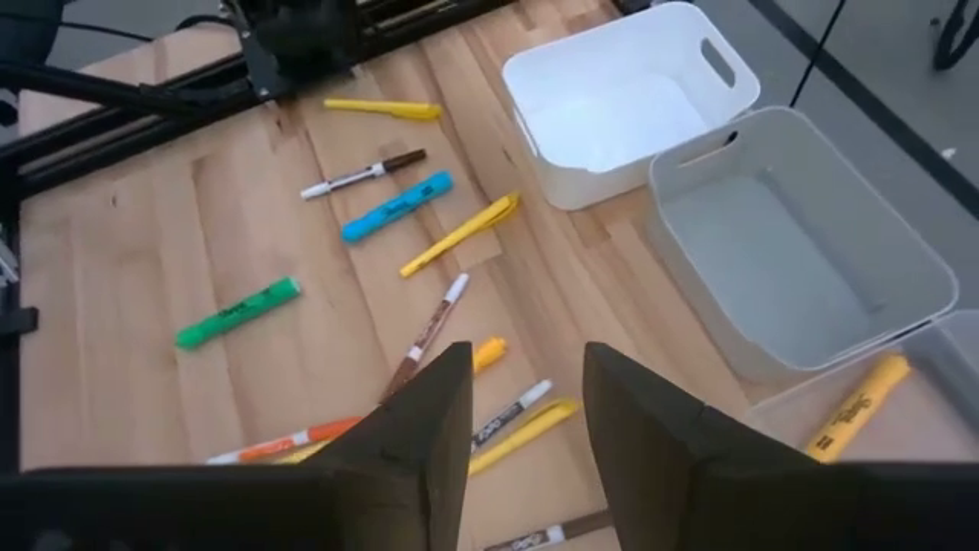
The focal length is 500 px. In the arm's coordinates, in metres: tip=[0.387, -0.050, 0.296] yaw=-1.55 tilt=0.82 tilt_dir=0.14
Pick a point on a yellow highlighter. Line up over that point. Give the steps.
Yellow highlighter: pixel (559, 410)
Where the gripper would land: (549, 474)
Gap right in the image ≈ 0.010 m
Gap up in the image ≈ 0.046 m
Image right, in the arm's axes = (cos(yaw), sin(yaw)) = (cos(-1.55), sin(-1.55)) = (0.021, -1.000)
Image up, in the arm's axes = (-sin(yaw), cos(yaw)) = (1.000, 0.021)
Move = gap right × image right + gap up × image up = 0.010 × (0.021, -1.000) + 0.046 × (1.000, 0.021) = (0.046, -0.009) m
New position = tip + move = (0.387, -0.050) + (0.046, -0.009) = (0.433, -0.059) m
Length of the move = √(0.046² + (-0.009)²) = 0.047 m
Already lined up (within 0.02 m)? 0.047 ≥ 0.02, so no
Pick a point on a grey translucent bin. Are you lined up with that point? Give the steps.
Grey translucent bin: pixel (811, 276)
Where the gripper would land: (549, 474)
Gap right in the image ≈ 0.230 m
Gap up in the image ≈ 0.154 m
Image right, in the arm's axes = (cos(yaw), sin(yaw)) = (cos(-1.55), sin(-1.55)) = (0.021, -1.000)
Image up, in the arm's axes = (-sin(yaw), cos(yaw)) = (1.000, 0.021)
Move = gap right × image right + gap up × image up = 0.230 × (0.021, -1.000) + 0.154 × (1.000, 0.021) = (0.159, -0.227) m
New position = tip + move = (0.387, -0.050) + (0.159, -0.227) = (0.546, -0.277) m
Length of the move = √(0.159² + (-0.227)²) = 0.277 m
Lined up (within 0.02 m)? 0.277 ≥ 0.02, so no
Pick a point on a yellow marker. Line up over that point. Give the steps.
Yellow marker: pixel (494, 213)
Where the gripper would land: (549, 474)
Gap right in the image ≈ -0.039 m
Gap up in the image ≈ 0.231 m
Image right, in the arm's axes = (cos(yaw), sin(yaw)) = (cos(-1.55), sin(-1.55)) = (0.021, -1.000)
Image up, in the arm's axes = (-sin(yaw), cos(yaw)) = (1.000, 0.021)
Move = gap right × image right + gap up × image up = -0.039 × (0.021, -1.000) + 0.231 × (1.000, 0.021) = (0.230, 0.044) m
New position = tip + move = (0.387, -0.050) + (0.230, 0.044) = (0.617, -0.006) m
Length of the move = √(0.230² + 0.044²) = 0.234 m
Already lined up (within 0.02 m)? 0.234 ≥ 0.02, so no
